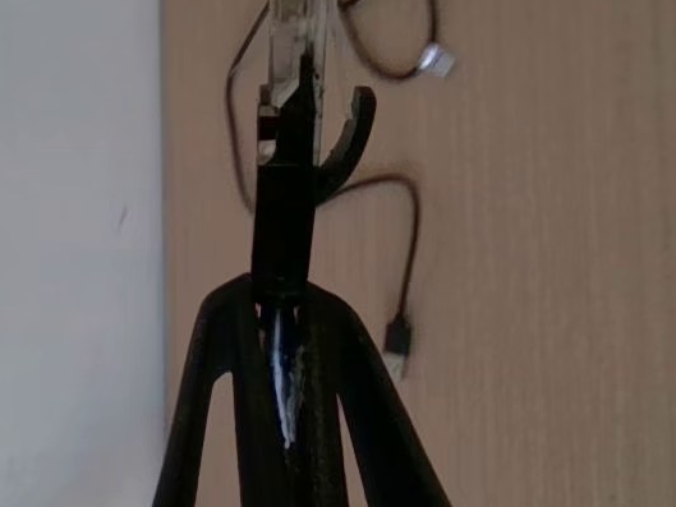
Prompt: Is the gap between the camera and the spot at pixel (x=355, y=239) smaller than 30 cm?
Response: no

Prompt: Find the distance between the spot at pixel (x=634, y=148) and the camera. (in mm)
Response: 371 mm

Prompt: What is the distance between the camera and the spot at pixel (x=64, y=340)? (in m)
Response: 0.496 m

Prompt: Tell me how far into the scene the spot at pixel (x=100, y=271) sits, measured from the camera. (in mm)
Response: 522 mm

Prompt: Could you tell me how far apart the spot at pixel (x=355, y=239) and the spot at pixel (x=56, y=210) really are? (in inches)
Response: 7.5 in

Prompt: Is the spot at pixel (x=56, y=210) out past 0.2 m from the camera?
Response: yes

